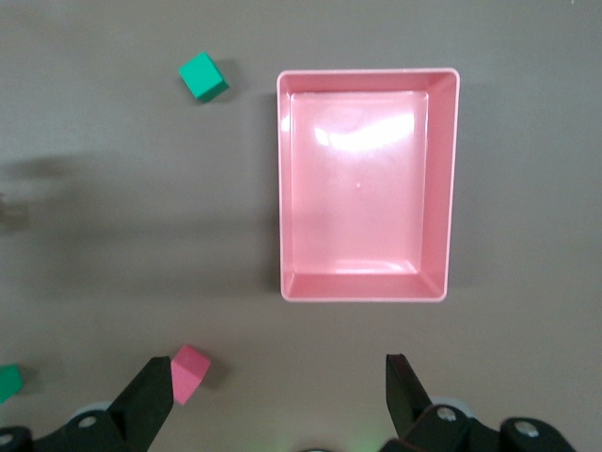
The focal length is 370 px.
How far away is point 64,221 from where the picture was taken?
0.629 m

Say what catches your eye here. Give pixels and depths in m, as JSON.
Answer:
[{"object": "pink bin", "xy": [365, 184], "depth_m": 0.596}]

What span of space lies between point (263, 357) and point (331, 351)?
0.124 meters

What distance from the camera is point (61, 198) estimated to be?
0.622 meters

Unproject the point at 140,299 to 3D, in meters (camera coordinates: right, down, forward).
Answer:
(-0.292, 0.130, 0.651)

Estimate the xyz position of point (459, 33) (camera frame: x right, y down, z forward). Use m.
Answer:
(0.237, -0.294, 0.547)

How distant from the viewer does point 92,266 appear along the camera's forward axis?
643 mm

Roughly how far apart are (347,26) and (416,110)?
16.6 cm

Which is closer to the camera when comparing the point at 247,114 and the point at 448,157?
the point at 448,157

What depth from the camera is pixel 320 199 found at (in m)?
0.605

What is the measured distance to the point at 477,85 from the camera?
1.837 feet

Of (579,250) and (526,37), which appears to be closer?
(526,37)

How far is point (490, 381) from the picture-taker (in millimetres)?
652

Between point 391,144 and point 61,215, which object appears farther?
point 61,215

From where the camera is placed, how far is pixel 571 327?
62.7 centimetres

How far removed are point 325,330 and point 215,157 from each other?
1.157ft

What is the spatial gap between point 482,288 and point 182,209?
530mm

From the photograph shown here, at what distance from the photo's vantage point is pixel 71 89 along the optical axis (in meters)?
0.586
